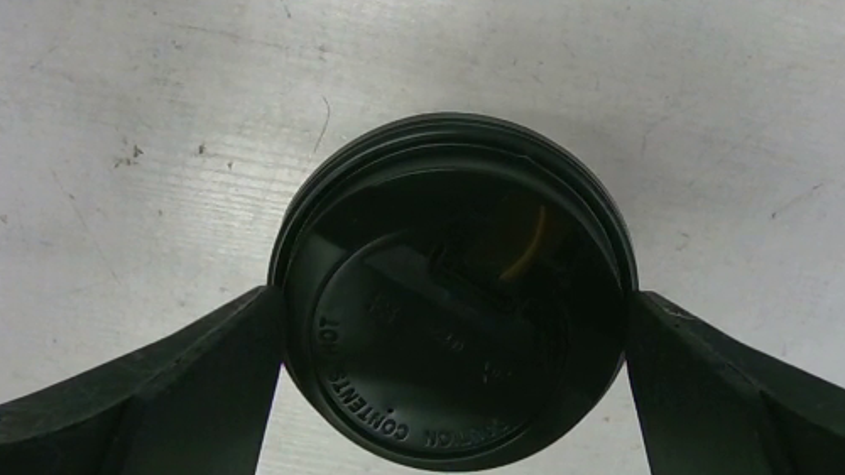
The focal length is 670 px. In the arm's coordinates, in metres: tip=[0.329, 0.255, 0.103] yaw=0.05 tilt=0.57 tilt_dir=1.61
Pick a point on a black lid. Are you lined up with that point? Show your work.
Black lid: pixel (452, 264)
Going straight down, the gripper lands at: (451, 302)
Offset right in the image ≈ 0.000 m
Offset up in the image ≈ 0.010 m
Image right, in the arm's axes = (cos(yaw), sin(yaw)) = (cos(0.05), sin(0.05)) = (0.999, 0.050)
Image up, in the arm's axes = (-sin(yaw), cos(yaw)) = (-0.050, 0.999)
Move = offset right · image right + offset up · image up = 0.000 · (0.999, 0.050) + 0.010 · (-0.050, 0.999) = (-0.001, 0.010) m
Target = tip + move = (0.329, 0.255) + (-0.001, 0.010) = (0.328, 0.265) m
Distance to move = √((-0.001)² + 0.010²) = 0.010 m
Lined up (within 0.02 m)? 0.010 < 0.02, so yes
